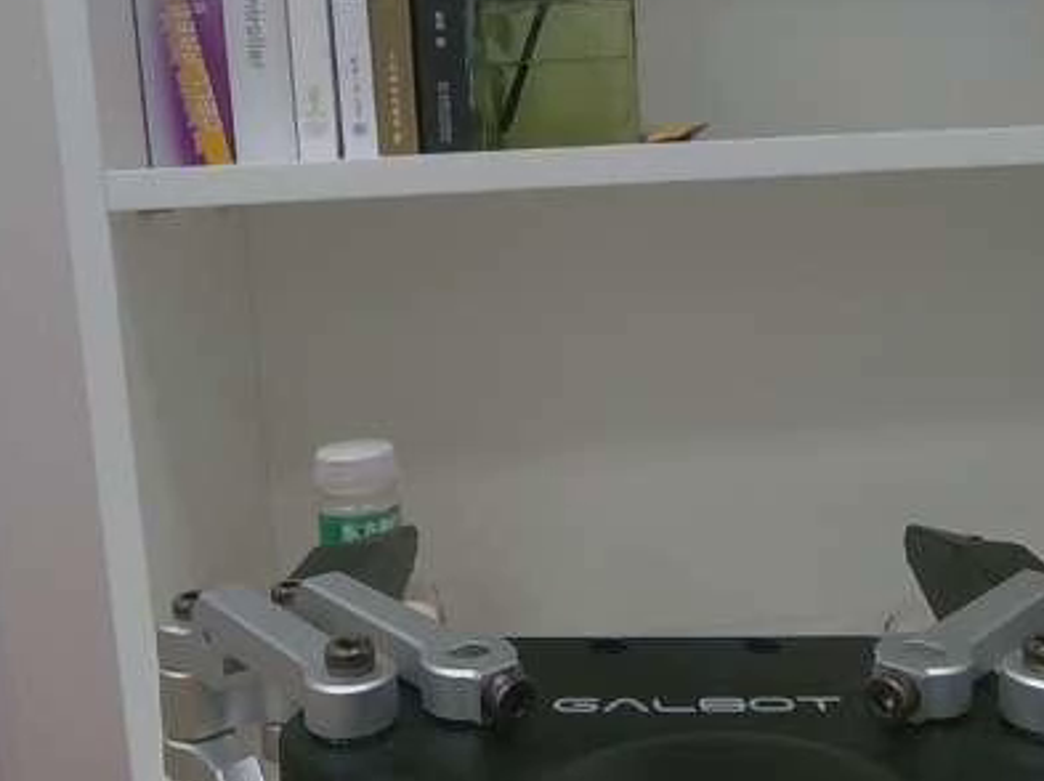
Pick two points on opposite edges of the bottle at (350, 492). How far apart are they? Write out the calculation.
True size ≈ 3.9 cm
Opposite edges: (321, 495), (400, 487)
Size in pixels = √((400 - 321)² + (495 - 487)²) = 79 px
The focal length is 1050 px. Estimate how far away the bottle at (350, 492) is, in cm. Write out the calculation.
Distance from the camera = focal length · true size / size in pixels = 1050 · 3.9 / 79 = 51.8 cm
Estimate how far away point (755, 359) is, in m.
0.757
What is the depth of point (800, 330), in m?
0.757
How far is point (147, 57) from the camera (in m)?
0.521
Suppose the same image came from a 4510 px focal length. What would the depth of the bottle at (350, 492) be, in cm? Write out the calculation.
Distance from the camera = focal length · true size / size in pixels = 4510 · 3.9 / 79 = 222.6 cm
